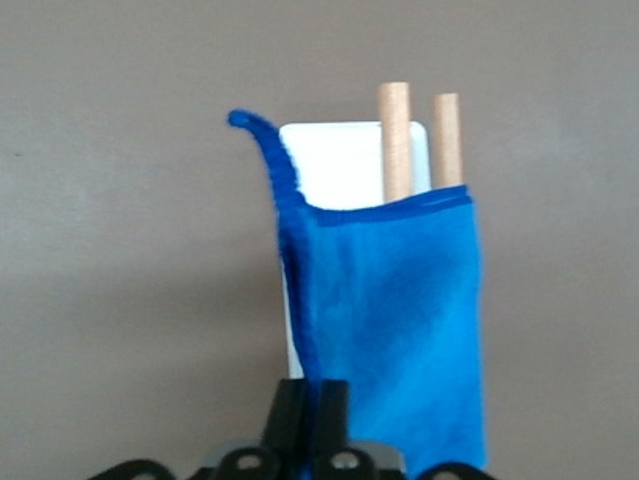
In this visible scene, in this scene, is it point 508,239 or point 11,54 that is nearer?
point 11,54

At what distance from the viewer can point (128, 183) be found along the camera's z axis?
39.3 centimetres

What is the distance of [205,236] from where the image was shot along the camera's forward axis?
15.90 inches

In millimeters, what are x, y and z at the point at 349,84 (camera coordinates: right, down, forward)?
(21, -110, 426)

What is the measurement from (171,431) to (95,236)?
0.13 metres

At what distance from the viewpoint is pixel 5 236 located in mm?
376

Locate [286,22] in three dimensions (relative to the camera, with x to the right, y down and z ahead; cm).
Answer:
(-2.3, -15.0, 41.6)

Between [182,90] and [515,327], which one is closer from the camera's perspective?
[182,90]

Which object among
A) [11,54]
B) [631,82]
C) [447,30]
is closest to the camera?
[11,54]

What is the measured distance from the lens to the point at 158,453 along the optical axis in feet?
1.30

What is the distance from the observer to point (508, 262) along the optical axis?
45.5 centimetres

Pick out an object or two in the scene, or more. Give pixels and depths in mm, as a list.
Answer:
- towel (393, 315): 173 mm
- rods (393, 139): 291 mm

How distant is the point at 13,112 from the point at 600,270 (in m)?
0.43

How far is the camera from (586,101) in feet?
1.55

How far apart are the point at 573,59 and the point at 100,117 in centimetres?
35.6

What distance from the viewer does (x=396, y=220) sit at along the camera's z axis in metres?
0.17

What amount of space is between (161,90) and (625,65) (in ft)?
1.20

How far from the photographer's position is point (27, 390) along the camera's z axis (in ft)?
1.24
